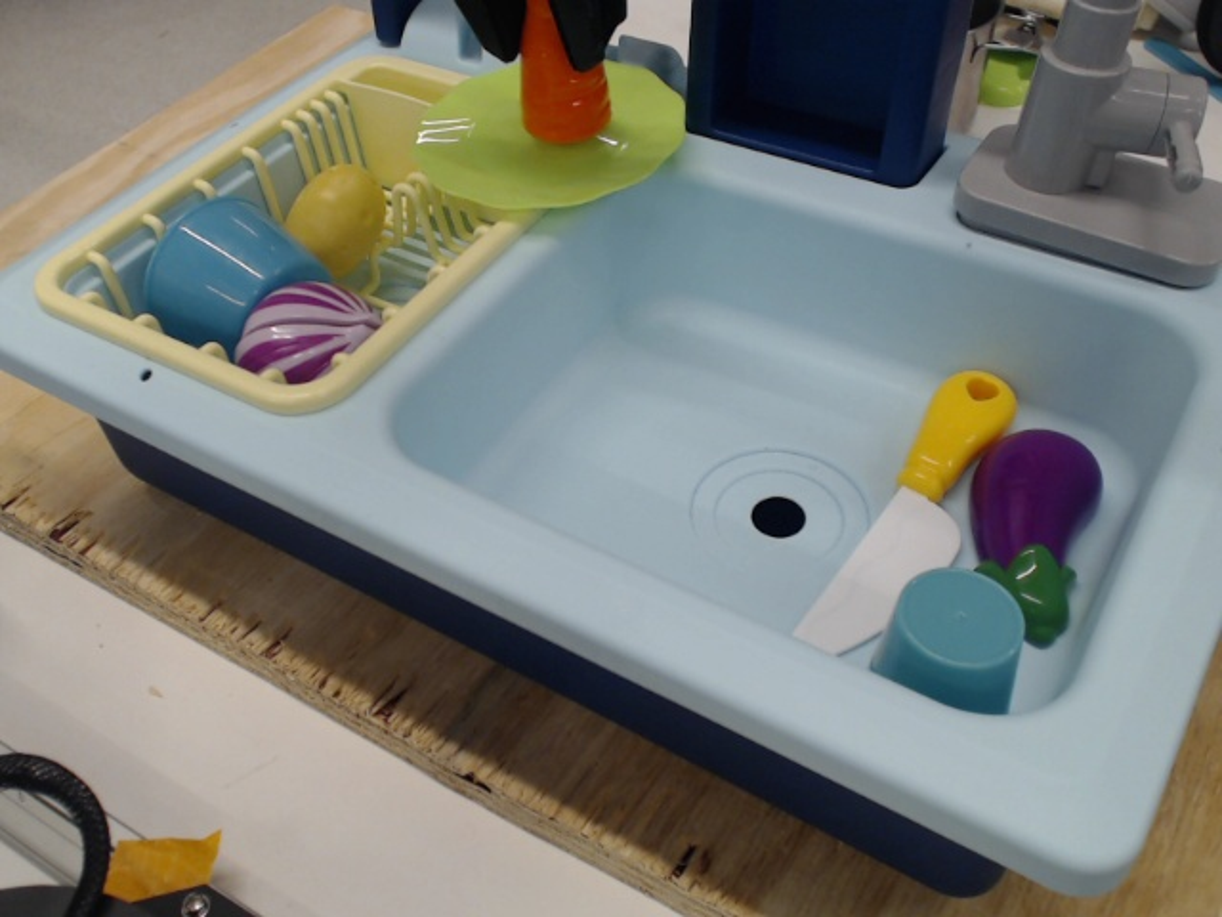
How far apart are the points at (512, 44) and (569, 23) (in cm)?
3.9
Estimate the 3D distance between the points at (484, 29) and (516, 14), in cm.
1.9
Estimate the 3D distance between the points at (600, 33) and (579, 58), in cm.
1.3
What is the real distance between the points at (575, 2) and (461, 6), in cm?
4.4
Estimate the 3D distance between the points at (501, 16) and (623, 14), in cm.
4.1
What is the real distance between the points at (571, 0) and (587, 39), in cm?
1.5
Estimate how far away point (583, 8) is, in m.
0.356
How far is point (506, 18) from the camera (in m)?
0.390
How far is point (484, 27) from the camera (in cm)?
38.1
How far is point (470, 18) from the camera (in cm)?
38.0
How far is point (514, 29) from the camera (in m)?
0.396
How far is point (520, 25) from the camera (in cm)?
39.9
